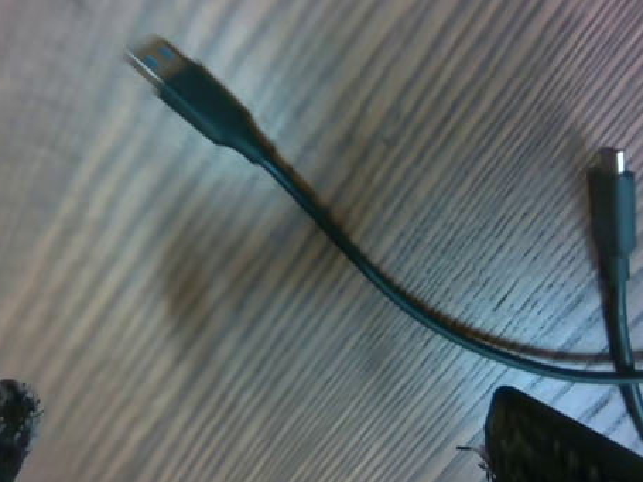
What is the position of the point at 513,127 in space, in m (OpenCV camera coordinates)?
(0.057, -0.034, 0.144)

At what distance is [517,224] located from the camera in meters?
0.15

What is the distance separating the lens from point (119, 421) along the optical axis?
0.17 m

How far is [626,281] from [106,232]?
17.0 centimetres

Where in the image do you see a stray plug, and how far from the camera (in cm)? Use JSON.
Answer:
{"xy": [177, 79], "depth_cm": 13.3}

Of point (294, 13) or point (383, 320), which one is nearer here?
point (294, 13)

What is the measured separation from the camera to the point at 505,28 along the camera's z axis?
13.7cm

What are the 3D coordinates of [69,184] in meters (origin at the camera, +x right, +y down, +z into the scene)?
(-0.085, -0.019, 0.146)

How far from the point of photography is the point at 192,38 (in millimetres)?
136

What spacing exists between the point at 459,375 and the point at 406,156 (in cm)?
7.7

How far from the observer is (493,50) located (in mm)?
139

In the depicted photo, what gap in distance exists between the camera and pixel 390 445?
0.17 meters

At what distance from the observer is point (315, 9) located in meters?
0.14

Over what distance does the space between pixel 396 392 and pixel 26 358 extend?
138 mm

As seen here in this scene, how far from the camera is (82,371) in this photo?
0.16 m

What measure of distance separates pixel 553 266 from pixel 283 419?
0.344ft

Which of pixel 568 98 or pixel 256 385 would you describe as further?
pixel 256 385
